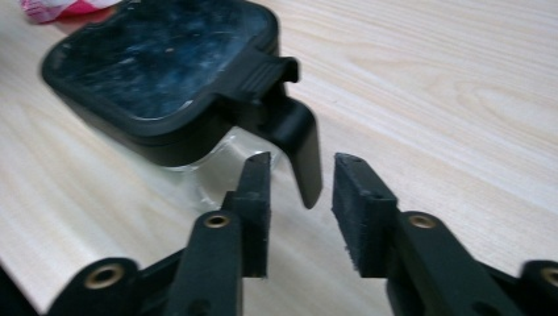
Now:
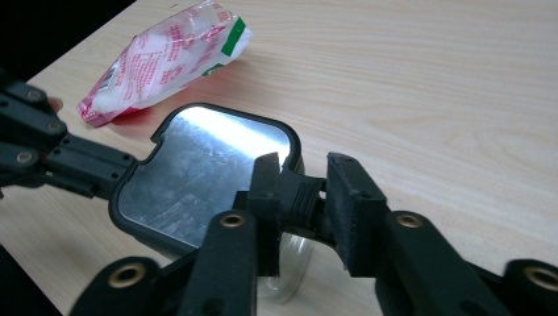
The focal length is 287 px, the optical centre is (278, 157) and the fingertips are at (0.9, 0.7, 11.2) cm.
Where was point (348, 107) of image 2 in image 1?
[329, 41]
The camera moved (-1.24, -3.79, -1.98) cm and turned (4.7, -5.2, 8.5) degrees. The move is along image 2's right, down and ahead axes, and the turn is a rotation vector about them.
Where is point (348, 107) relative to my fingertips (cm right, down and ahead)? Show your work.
Same point in image 1: (329, 41)
Lens distortion: small
Corrected for the turn = (329, 41) rotated by (-4.7, 5.2, -8.5) degrees = (338, 58)
Parallax in y = 58 - 107 = -49 px
Pixels from centre = 58 - 157 = -99 px
Depth = (focal length · move down - pixels from centre · move ahead) / parallax = (287 · (-3.79) - (-99) · (-1.98)) / (-49) = (-1087.73 - 196.02) / (-49) = -1283.75 / (-49) = 26.2 cm
Right of the camera = (x - centre x) · depth / focal length = (348 - 278) · 26.2 / 287 = 6.4 cm
Down from the camera = (y - centre y) · depth / focal length = (107 - 157) · 26.2 / 287 = -4.6 cm
From the fingertips = (right, down, depth) - fingertips = (6.4, -4.6, 26.2) - (0.9, 0.7, 11.2) = (5.5, -5.3, 15.0) cm
Would closing now pinch that exact spot? no
